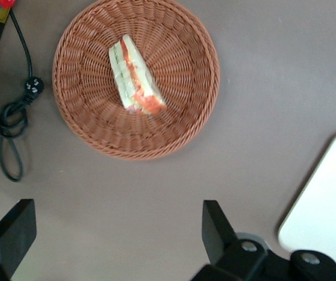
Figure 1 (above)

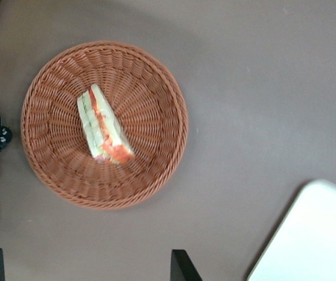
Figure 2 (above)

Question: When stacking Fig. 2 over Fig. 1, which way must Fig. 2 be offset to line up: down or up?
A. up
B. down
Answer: A

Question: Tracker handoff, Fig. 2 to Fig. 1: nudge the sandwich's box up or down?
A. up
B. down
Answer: A

